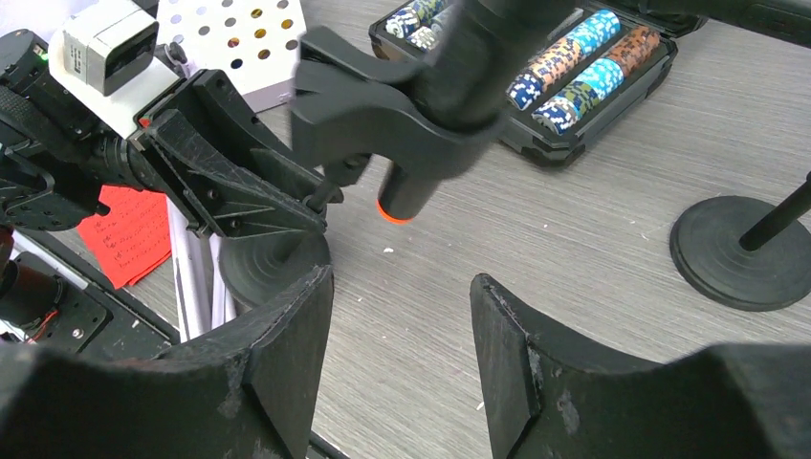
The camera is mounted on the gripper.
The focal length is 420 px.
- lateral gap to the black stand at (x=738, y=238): right 30.6 cm
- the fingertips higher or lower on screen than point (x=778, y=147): lower
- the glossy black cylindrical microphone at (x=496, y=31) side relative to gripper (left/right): right
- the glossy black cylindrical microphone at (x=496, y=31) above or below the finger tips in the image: above
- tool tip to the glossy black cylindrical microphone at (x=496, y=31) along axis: 10.4 cm
